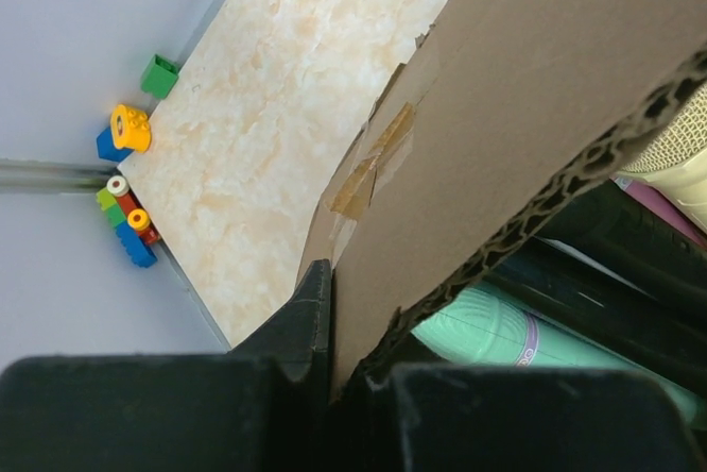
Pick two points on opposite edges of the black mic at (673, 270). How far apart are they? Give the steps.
Actual size ≈ 3.3 cm
Opposite edges: (657, 300), (691, 241)
Size in the image = sqrt((691 - 657)^2 + (300 - 241)^2) = 68 px
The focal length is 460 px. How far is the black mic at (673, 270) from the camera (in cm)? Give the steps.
Depth = focal length * actual size / size in the image = 460 * 3.3 / 68 = 22.3 cm
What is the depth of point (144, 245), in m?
0.623
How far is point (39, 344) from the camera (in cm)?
46.7
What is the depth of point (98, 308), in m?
0.546
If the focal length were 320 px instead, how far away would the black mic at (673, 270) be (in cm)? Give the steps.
Depth = focal length * actual size / size in the image = 320 * 3.3 / 68 = 15.5 cm
